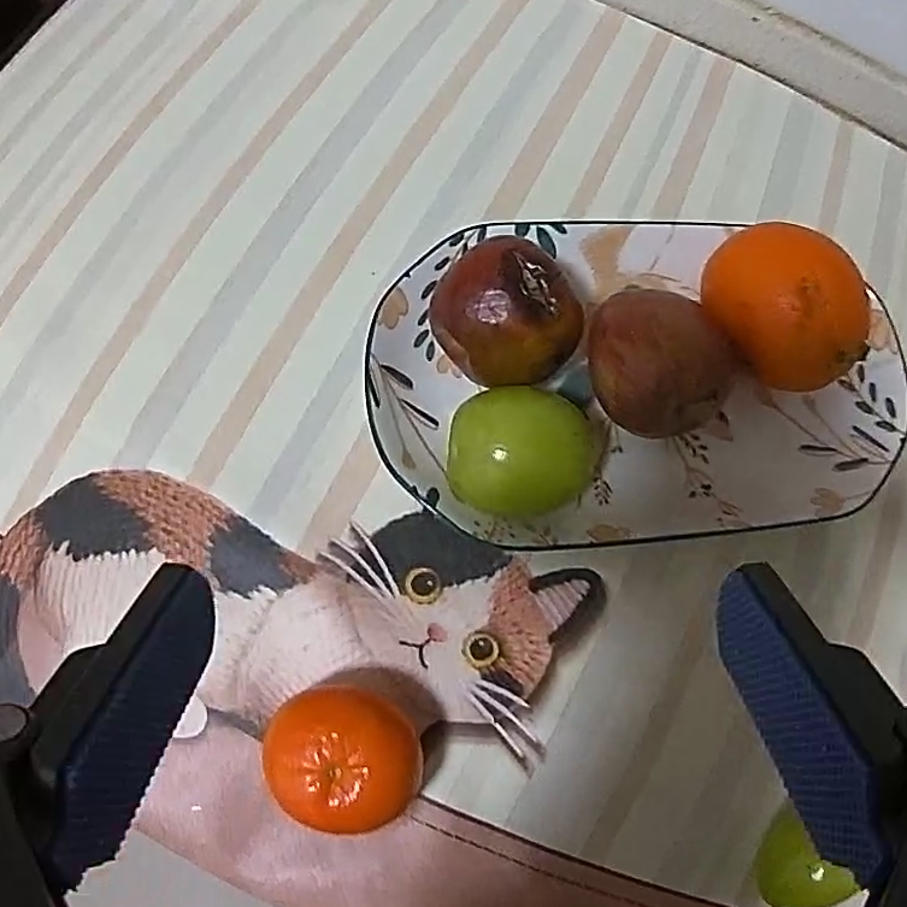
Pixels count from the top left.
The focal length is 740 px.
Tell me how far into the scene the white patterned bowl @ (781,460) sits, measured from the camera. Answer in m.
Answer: 0.335 m
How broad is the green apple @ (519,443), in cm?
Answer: 6.1 cm
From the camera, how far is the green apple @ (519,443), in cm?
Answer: 28.3 cm
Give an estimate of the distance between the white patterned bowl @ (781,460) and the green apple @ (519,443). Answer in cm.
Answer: 14.4 cm
